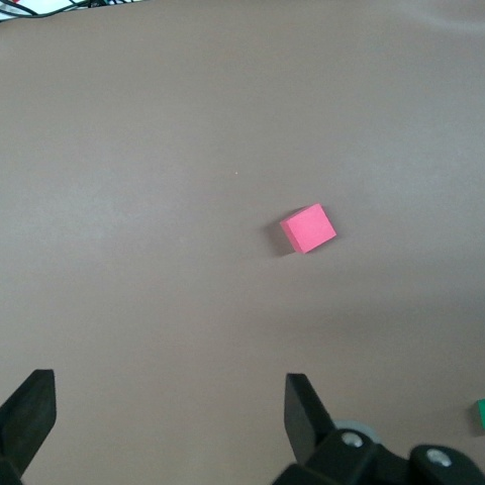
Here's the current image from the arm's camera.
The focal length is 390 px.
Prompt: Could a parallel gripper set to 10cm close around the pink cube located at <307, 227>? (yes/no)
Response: yes

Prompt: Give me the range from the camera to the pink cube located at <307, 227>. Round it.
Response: 0.62m

